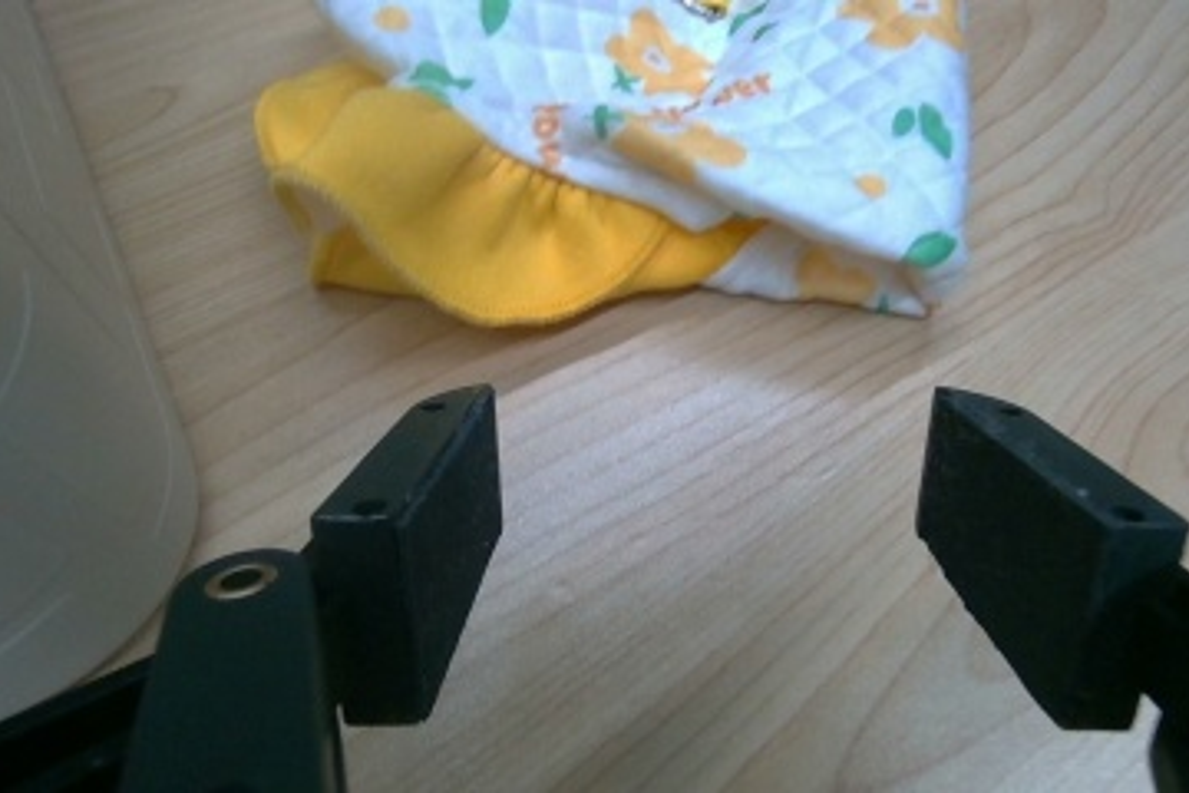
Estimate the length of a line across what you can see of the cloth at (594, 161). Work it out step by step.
Actual size ≈ 14.8 cm
Edge pixels: (265, 161), (966, 161)
Size in pixels = 966 - 265 = 701 px
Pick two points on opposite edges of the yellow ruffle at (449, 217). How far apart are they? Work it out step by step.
Actual size ≈ 9.0 cm
Edge pixels: (258, 142), (639, 292)
Size in pixels = √((639 - 258)² + (292 - 142)²) = 409 px
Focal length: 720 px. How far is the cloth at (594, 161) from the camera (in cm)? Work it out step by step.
Distance from the camera = focal length · actual size / size in pixels = 720 · 14.8 / 701 = 15.2 cm
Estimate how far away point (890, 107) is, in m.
0.151
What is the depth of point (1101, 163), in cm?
19.2
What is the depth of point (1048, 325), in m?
0.162
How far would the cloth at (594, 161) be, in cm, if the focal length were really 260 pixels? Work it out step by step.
Distance from the camera = focal length · actual size / size in pixels = 260 · 14.8 / 701 = 5.5 cm
